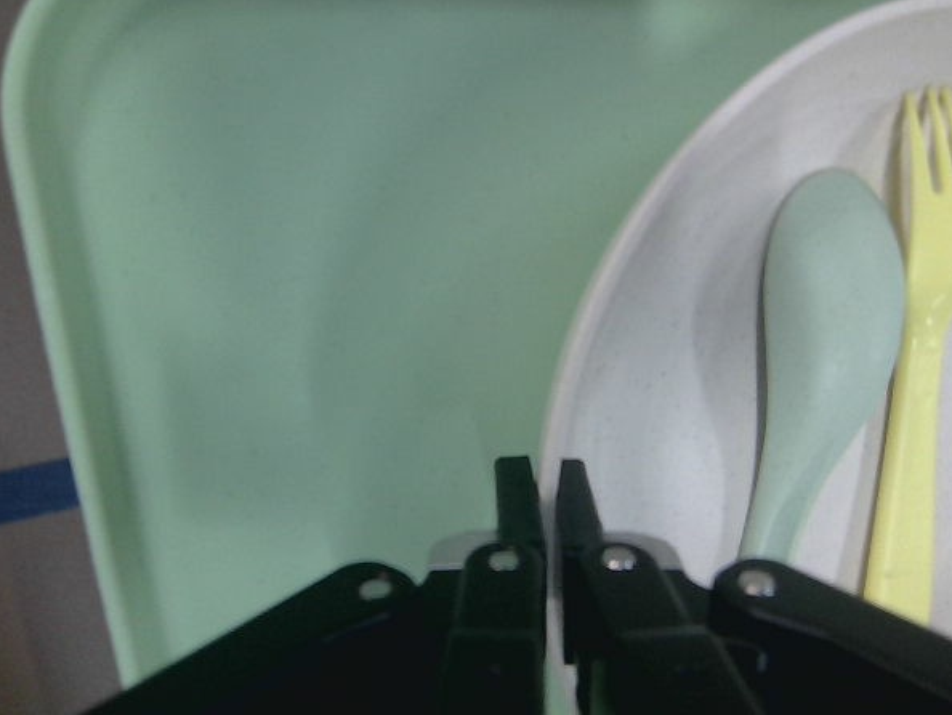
Estimate how far from the lens the yellow fork is.
A) 16.9 cm
B) 26.4 cm
Answer: A
Side offset from my fingertips to the yellow fork?
A) right: 9.2 cm
B) left: 9.2 cm
Answer: A
